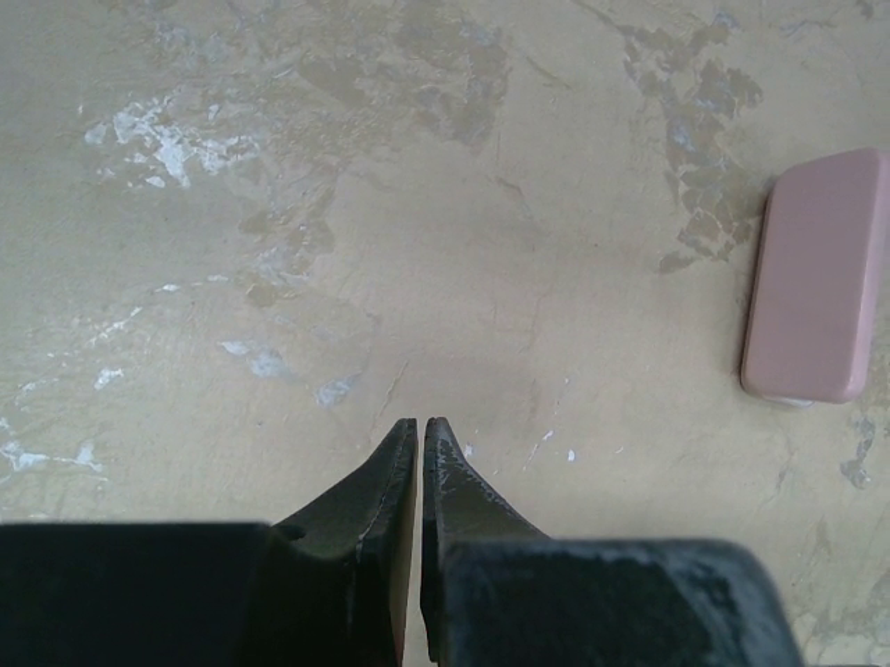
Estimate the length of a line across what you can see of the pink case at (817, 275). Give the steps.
Real span ≈ 16.2 cm
Endpoints: (799, 399), (835, 155)
Span in the image = √((835 − 799)² + (399 − 155)²) = 247 px
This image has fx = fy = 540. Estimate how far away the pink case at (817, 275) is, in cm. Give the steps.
Depth = focal length × real span / span in the image = 540 × 16.2 / 247 = 35.4 cm
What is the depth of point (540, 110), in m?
0.341
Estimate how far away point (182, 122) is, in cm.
27.0
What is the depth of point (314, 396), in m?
0.291
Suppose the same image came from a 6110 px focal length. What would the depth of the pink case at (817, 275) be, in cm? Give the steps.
Depth = focal length × real span / span in the image = 6110 × 16.2 / 247 = 400.7 cm
